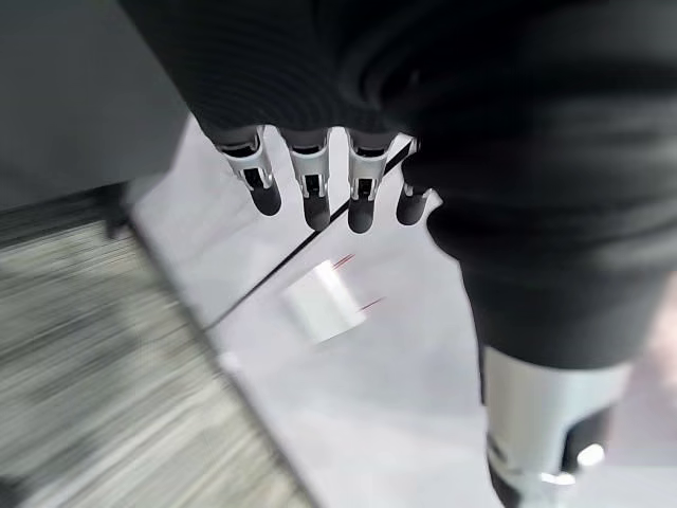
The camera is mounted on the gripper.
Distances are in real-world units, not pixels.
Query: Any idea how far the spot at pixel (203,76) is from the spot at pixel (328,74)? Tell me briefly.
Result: Just about 0.028 m.
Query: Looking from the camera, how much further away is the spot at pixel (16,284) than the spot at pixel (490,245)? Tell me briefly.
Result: Roughly 0.440 m.
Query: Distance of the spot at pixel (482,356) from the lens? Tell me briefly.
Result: Close to 0.092 m.
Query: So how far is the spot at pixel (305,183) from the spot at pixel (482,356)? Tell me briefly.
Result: Somewhere around 0.104 m.
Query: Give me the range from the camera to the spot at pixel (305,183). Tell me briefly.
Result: Roughly 0.151 m from the viewpoint.
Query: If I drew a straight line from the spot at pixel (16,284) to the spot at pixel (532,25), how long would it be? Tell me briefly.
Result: That's roughly 0.706 m.
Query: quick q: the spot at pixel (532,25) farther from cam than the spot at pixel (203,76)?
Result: No
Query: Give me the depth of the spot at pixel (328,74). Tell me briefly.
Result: 0.067 m.
